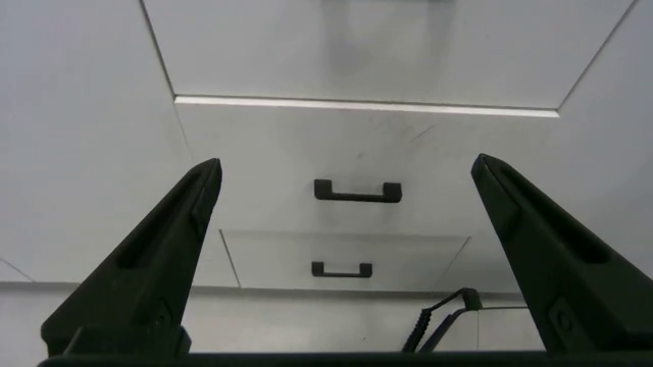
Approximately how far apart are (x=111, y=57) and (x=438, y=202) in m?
0.380

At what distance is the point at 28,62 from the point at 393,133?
33.8 centimetres

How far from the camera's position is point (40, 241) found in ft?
1.730

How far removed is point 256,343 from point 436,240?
16.43 inches

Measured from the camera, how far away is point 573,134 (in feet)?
1.132

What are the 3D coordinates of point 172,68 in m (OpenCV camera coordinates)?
(-0.133, -0.106, 0.292)

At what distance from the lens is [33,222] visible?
1.597ft

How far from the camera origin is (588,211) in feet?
1.476

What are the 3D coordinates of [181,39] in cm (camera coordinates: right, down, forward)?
(-11.8, -12.3, 27.2)

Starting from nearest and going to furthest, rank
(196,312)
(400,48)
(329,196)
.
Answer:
(400,48) < (329,196) < (196,312)

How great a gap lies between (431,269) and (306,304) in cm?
28.6

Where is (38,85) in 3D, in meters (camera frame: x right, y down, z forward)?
(-0.267, -0.097, 0.309)

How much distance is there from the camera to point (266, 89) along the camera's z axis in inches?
12.04

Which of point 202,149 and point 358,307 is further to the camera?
point 358,307

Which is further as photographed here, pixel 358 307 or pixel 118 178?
pixel 358 307

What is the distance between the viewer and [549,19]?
25.8 cm

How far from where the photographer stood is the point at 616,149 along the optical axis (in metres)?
0.364

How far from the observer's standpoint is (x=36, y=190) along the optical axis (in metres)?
0.429

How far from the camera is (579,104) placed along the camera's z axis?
1.042 feet

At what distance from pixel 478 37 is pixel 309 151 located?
18.5cm

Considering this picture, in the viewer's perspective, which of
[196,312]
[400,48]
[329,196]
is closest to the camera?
[400,48]

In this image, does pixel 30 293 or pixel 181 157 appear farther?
pixel 30 293

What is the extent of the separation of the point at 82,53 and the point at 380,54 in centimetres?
25.5
